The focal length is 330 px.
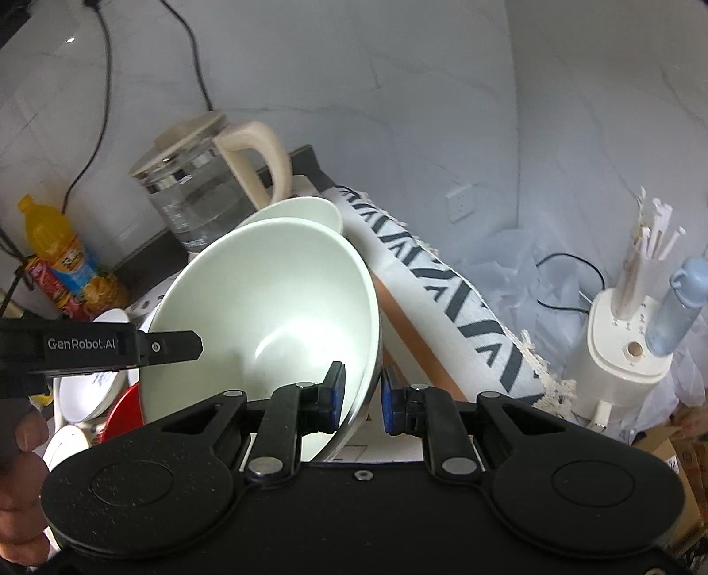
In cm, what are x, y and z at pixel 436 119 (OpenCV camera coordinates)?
(16.2, -38.2, 65.1)

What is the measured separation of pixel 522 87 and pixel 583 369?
2.253ft

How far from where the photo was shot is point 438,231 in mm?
873

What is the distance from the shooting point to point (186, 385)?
0.172 metres

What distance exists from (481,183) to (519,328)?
16.01 inches

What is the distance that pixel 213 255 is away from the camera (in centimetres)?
18.3

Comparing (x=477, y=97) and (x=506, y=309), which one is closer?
(x=477, y=97)

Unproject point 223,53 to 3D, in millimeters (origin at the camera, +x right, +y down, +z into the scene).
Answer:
(-225, -380, 390)

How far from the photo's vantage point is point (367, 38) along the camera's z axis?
472mm

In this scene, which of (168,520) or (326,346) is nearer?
(168,520)

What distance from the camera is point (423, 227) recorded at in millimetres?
838

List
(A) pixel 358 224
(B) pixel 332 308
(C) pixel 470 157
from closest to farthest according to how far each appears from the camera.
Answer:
(B) pixel 332 308 < (A) pixel 358 224 < (C) pixel 470 157

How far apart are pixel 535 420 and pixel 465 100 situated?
0.767 m

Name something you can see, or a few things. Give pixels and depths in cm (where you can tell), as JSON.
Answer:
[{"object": "white appliance", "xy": [620, 354], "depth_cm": 45.1}, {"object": "large pale green bowl", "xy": [266, 301], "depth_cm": 20.2}, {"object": "orange drink bottle", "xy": [67, 266]}]

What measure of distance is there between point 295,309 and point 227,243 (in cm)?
5.9

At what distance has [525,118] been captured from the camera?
0.714 metres

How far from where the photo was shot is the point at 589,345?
497mm

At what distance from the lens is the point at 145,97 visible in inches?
14.65
